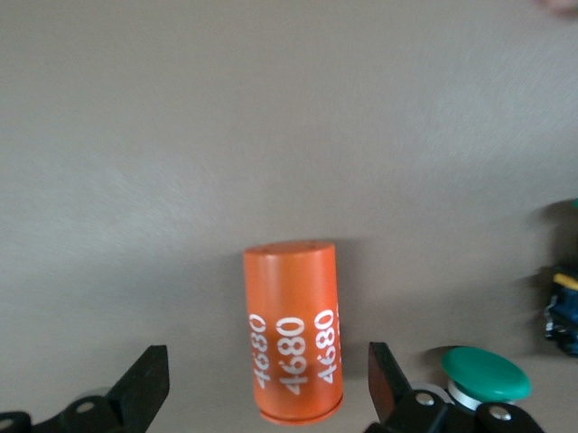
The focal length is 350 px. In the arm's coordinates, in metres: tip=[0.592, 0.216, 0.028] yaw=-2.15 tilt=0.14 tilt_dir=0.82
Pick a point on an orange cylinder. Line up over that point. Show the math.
Orange cylinder: pixel (293, 339)
Spot straight below the gripper: (269, 352)
Error right in the picture ≈ 0.012 m
Error up in the picture ≈ 0.008 m
Picture right, in the arm's axes = (cos(yaw), sin(yaw)) = (cos(-2.15), sin(-2.15)) = (-0.547, -0.837)
Picture up, in the arm's axes = (-sin(yaw), cos(yaw)) = (0.837, -0.547)
Move = error right × picture right + error up × picture up = 0.012 × (-0.547, -0.837) + 0.008 × (0.837, -0.547) = (0.000, -0.014) m
Target = tip + move = (0.592, 0.216) + (0.000, -0.014) = (0.592, 0.202) m
Distance to move = √(0.000² + (-0.014)²) = 0.014 m
Lined up before moving (within 0.02 m)? 0.014 < 0.02, so yes
